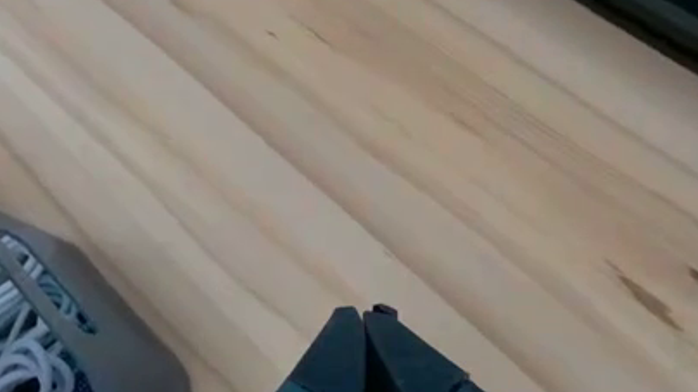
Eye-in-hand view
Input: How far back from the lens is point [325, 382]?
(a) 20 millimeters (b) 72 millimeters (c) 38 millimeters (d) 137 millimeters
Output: b
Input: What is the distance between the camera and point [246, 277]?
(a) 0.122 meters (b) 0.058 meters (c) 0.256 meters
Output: c
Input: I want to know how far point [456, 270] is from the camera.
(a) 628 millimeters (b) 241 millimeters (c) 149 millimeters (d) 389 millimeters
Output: b
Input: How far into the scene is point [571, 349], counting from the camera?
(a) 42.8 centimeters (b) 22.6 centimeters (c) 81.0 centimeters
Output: b
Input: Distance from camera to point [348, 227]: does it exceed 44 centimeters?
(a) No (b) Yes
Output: a
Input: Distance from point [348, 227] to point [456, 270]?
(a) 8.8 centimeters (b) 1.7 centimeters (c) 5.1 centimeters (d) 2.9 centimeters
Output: c
